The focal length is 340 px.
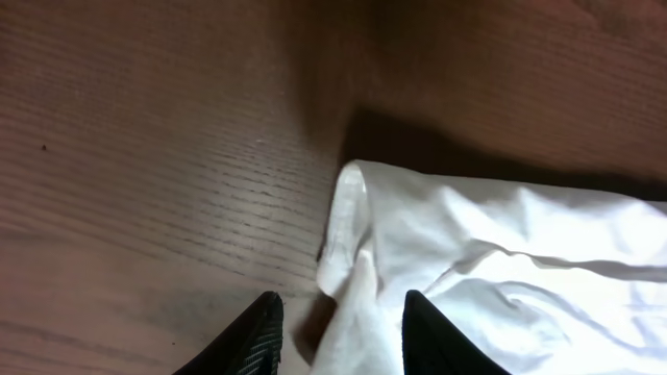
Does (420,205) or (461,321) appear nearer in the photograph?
(420,205)

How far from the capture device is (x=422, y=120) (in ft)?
0.581

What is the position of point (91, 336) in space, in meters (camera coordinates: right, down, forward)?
(-0.151, 0.092, 0.206)

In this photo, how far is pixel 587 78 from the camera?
0.575 ft

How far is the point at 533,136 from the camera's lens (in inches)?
7.19

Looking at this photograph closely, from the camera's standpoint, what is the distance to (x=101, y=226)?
186 millimetres

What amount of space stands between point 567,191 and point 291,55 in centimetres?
15.8

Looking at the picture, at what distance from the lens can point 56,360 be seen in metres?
0.210

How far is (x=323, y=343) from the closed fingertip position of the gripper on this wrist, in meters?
0.120

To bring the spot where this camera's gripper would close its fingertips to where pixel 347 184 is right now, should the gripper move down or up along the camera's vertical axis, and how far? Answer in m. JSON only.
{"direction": "up", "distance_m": 0.035}

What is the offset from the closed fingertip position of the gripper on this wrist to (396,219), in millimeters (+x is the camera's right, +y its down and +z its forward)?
(28, -20, 59)

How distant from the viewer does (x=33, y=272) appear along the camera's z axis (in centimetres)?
19.2

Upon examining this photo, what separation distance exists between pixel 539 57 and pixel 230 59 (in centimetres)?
15.5

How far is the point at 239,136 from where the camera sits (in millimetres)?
175

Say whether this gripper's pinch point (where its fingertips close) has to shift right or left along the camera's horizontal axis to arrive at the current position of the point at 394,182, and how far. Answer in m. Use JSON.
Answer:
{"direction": "right", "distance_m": 0.029}

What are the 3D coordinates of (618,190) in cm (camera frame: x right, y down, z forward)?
(16.4, 0.1, 19.4)

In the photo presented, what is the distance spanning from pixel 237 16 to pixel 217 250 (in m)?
0.124

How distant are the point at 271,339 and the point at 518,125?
165mm

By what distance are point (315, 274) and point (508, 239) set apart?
10.7cm

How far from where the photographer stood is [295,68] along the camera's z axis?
0.547 feet

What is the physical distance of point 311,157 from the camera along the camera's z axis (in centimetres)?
18.0

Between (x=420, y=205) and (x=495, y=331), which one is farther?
(x=495, y=331)

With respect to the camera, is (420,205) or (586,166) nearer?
(420,205)

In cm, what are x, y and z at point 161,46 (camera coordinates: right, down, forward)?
(-8.4, -6.8, 16.1)

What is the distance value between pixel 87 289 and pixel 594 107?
303mm
